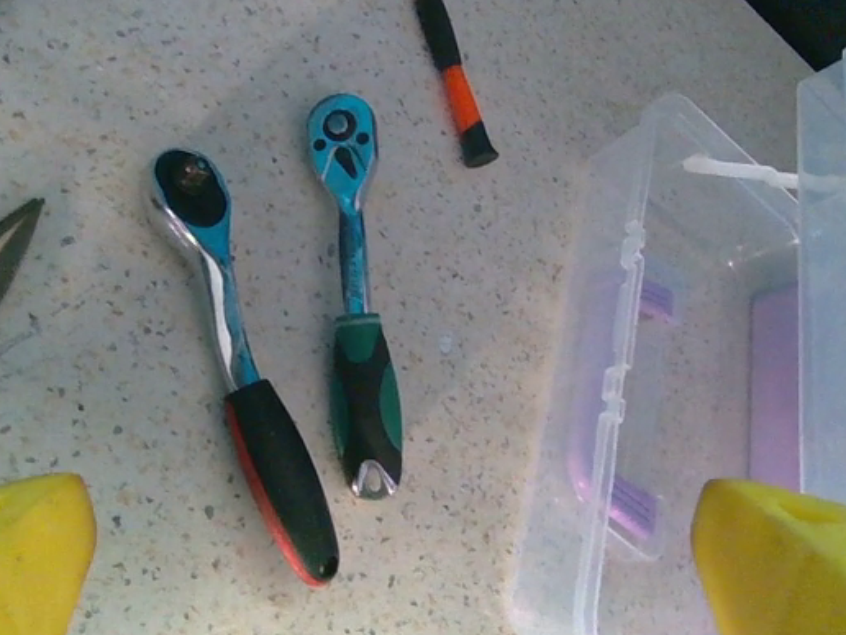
Along the horizontal axis, is the red-and-black ratchet at column 187, row 197 to the left of the gripper? (yes/no) yes
Comparing the black-and-orange screwdriver handle at column 435, row 20 with the green-handled ratchet at column 343, row 135, which one lies farther from the fingertips of the gripper? black-and-orange screwdriver handle
Versus the red-and-black ratchet at column 187, row 197, is the black-and-orange screwdriver handle at column 435, row 20 closer or farther in camera depth? farther
Going by the picture alone, is the black-and-orange screwdriver handle at column 435, row 20 up or down from the red-and-black ratchet at column 187, row 197? One word. up
